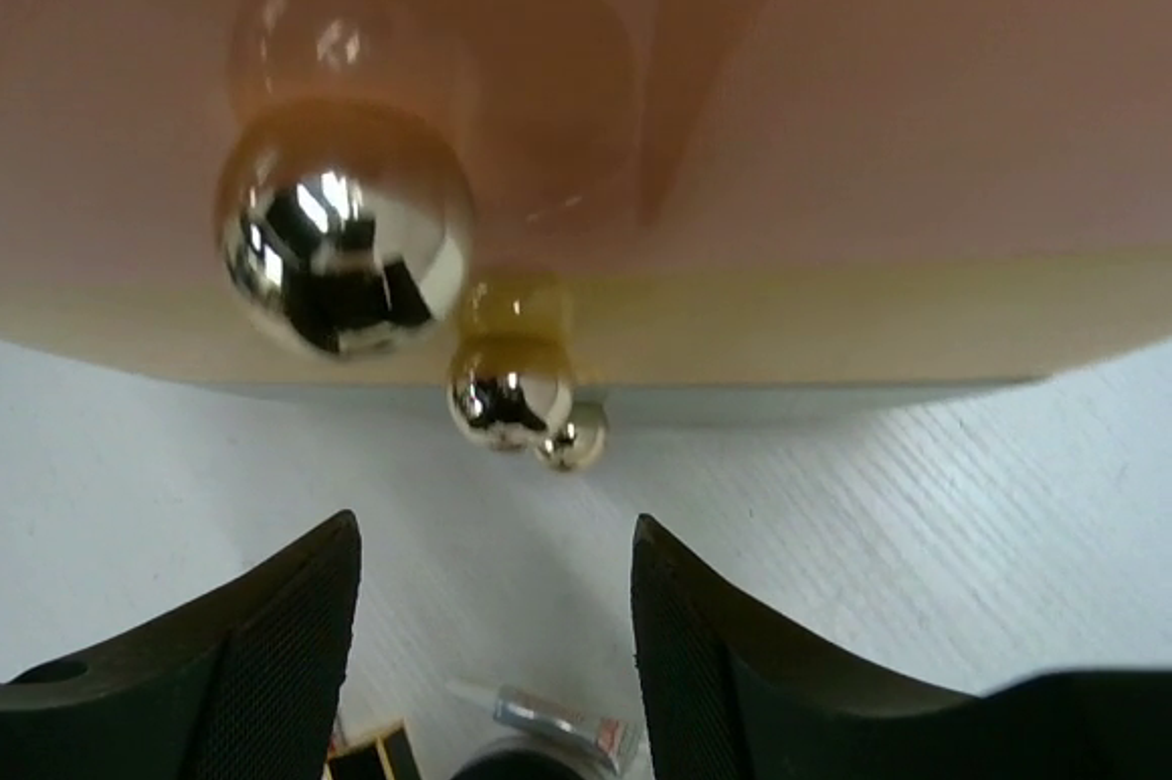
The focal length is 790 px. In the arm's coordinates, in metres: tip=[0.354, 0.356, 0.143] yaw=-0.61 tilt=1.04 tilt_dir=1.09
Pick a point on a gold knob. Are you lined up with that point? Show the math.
Gold knob: at (344, 231)
Going straight down, the gripper lands at: (584, 542)
Offset right in the image ≈ 0.006 m (measured parallel to the ground, though from here the point appears left of the landing spot)
Offset up in the image ≈ 0.026 m
Image right, in the arm's axes = (cos(yaw), sin(yaw)) = (cos(-0.61), sin(-0.61)) = (0.820, -0.573)
Image up, in the arm's axes = (-sin(yaw), cos(yaw)) = (0.573, 0.820)
Move = offset right × image right + offset up × image up = 0.006 × (0.820, -0.573) + 0.026 × (0.573, 0.820) = (0.020, 0.018) m
Target = tip + move = (0.354, 0.356) + (0.020, 0.018) = (0.374, 0.374) m
Length of the move = √(0.020² + 0.018²) = 0.027 m
Lined up (within 0.02 m)? 0.027 ≥ 0.02, so no
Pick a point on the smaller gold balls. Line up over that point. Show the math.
Smaller gold balls: at (510, 382)
Going straight down, the gripper lands at: (584, 542)
Offset right in the image ≈ 0.007 m (measured parallel to the ground, though from here the point appears left of the landing spot)
Offset up in the image ≈ 0.025 m
Image right, in the arm's axes = (cos(yaw), sin(yaw)) = (cos(-0.61), sin(-0.61)) = (0.820, -0.573)
Image up, in the arm's axes = (-sin(yaw), cos(yaw)) = (0.573, 0.820)
Move = offset right × image right + offset up × image up = 0.007 × (0.820, -0.573) + 0.025 × (0.573, 0.820) = (0.020, 0.016) m
Target = tip + move = (0.354, 0.356) + (0.020, 0.016) = (0.374, 0.372) m
Length of the move = √(0.020² + 0.016²) = 0.026 m
Lined up before moving (within 0.02 m)? 0.026 ≥ 0.02, so no
